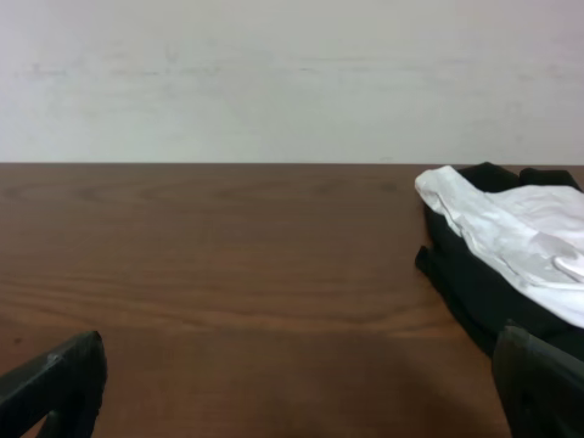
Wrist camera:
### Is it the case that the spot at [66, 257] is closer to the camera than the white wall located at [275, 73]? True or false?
True

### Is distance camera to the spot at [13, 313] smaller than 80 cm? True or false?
True

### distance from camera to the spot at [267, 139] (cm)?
60 cm

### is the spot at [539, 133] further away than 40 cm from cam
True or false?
True

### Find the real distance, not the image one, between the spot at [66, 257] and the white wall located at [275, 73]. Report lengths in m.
0.35 m

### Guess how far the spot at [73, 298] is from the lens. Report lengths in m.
0.36 m

